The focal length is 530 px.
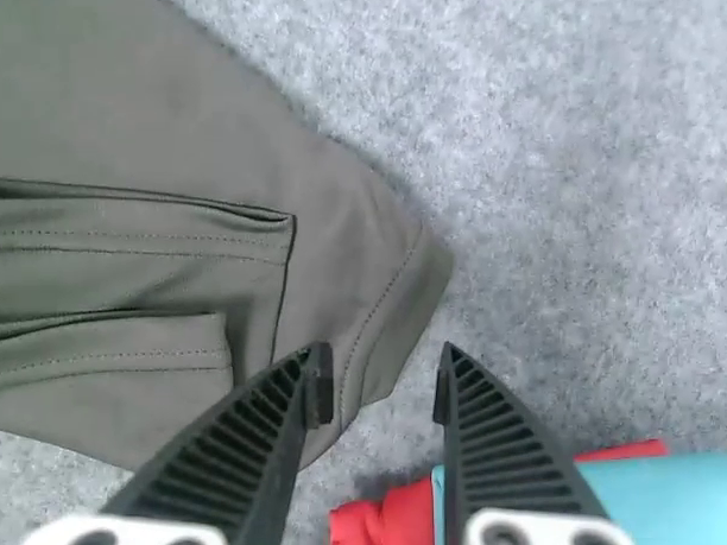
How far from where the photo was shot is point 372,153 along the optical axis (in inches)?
8.37

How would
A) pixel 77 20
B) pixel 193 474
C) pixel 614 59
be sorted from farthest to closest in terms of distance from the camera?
pixel 614 59 > pixel 77 20 > pixel 193 474

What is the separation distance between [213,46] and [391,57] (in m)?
0.067

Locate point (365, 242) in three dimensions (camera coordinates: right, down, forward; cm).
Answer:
(0.1, -1.2, 21.5)

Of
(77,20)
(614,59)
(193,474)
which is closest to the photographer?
(193,474)

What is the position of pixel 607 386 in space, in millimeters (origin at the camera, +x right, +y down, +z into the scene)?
(111, 52, 242)

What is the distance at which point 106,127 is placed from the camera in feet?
0.632

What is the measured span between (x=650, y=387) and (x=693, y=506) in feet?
0.215

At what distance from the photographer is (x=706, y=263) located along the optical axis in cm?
24.8

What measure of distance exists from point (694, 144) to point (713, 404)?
0.124m

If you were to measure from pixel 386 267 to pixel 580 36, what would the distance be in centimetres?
12.9

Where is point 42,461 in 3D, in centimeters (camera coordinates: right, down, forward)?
(-11.7, 6.9, 19.7)

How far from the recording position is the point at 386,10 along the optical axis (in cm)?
20.9

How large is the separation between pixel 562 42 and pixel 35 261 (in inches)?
8.77

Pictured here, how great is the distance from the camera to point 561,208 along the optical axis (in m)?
0.231

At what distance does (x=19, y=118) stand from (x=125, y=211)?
0.151 feet

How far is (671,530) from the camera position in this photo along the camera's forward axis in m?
0.189

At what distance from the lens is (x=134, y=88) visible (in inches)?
7.62

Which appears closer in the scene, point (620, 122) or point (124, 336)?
point (124, 336)

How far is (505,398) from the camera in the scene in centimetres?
10.8

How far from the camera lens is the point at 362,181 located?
21.2 centimetres

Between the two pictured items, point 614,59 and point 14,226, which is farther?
point 614,59

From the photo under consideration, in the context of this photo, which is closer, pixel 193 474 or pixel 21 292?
pixel 193 474
